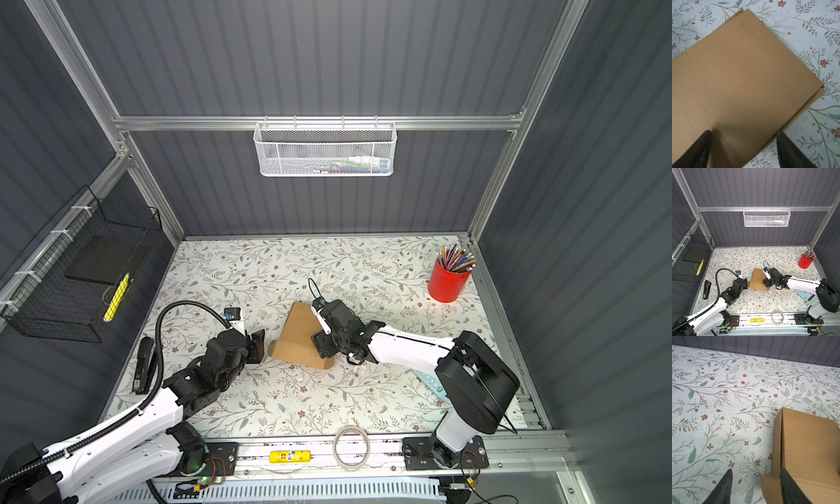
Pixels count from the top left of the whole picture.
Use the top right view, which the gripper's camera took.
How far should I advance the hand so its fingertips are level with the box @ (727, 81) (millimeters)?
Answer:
40 mm
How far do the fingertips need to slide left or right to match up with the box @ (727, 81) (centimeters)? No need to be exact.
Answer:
left 2 cm
